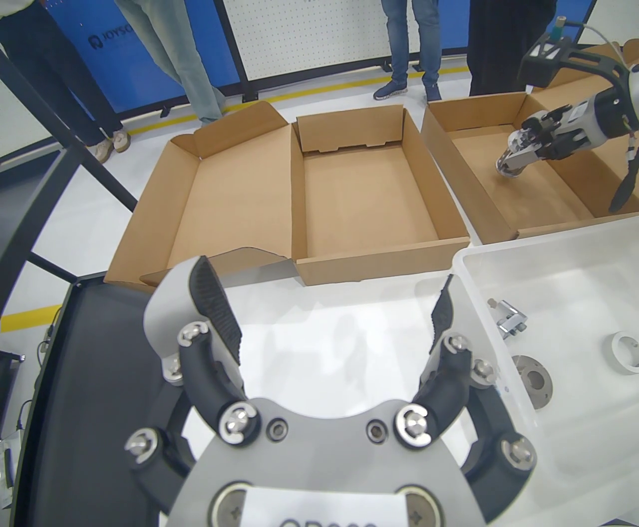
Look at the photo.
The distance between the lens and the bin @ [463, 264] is 23.7 centimeters.
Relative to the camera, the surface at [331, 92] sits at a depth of 165.3 centimeters.
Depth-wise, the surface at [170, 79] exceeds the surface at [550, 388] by 132.4 centimeters.
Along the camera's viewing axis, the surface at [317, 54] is 159.3 centimeters out.
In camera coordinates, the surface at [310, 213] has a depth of 41.6 centimeters.
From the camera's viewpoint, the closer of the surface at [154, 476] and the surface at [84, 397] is the surface at [154, 476].
